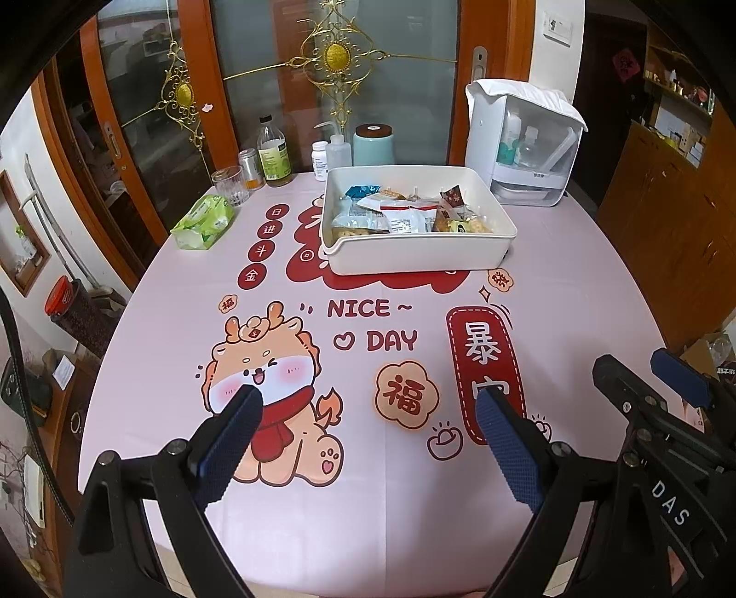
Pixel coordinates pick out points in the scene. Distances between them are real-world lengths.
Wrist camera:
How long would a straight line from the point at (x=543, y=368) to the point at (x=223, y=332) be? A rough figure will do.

19 inches.

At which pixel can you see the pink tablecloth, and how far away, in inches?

(x=321, y=506), 10 inches

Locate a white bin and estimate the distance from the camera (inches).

(x=416, y=253), 17 inches

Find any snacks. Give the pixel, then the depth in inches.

(x=405, y=216), 17 inches

